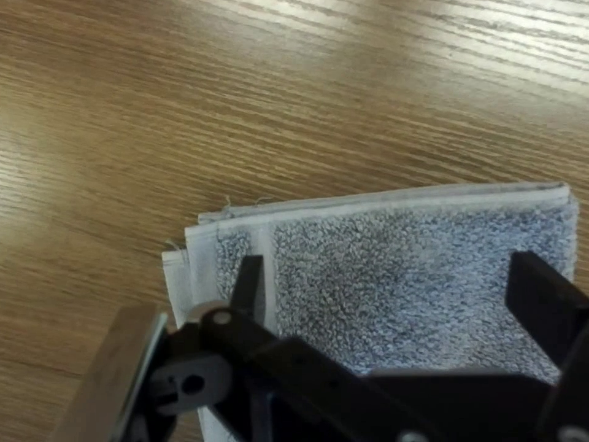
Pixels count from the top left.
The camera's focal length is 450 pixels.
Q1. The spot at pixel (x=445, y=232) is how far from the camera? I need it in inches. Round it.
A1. 8

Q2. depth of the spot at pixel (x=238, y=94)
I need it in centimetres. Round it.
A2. 22

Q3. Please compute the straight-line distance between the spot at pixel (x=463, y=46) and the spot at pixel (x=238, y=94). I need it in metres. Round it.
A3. 0.11

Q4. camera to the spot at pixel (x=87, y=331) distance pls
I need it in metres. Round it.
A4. 0.25

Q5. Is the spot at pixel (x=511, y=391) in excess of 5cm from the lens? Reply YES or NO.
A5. YES

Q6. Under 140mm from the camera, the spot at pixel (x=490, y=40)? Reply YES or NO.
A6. NO

